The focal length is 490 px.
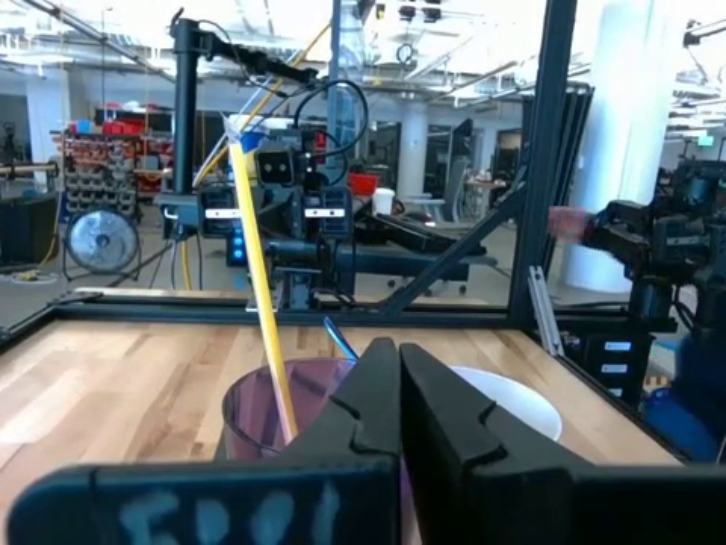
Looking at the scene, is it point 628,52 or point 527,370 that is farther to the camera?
point 628,52

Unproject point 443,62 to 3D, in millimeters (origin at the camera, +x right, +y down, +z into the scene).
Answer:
(615, -1594, 3739)

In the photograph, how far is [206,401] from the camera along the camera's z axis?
1.317 ft

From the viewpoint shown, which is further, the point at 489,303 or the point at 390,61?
the point at 390,61

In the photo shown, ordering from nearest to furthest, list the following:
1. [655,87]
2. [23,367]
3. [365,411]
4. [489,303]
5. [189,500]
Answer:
1. [189,500]
2. [365,411]
3. [23,367]
4. [489,303]
5. [655,87]

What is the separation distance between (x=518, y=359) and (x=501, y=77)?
3.604 m

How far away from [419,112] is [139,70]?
215.8cm

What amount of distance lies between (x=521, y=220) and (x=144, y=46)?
3.921m

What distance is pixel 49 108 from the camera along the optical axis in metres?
3.744

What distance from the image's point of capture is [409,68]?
3735mm

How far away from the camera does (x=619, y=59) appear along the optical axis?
10.925 ft

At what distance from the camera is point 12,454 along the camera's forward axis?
32.9 centimetres

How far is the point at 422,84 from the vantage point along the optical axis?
383.4 centimetres

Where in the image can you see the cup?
(251, 412)

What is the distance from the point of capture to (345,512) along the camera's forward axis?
0.036 m

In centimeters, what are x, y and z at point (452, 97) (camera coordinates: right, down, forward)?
(68.3, -132.7, 373.6)

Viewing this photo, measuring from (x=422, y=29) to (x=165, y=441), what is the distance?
12.656 ft

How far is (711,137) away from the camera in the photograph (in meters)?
3.839
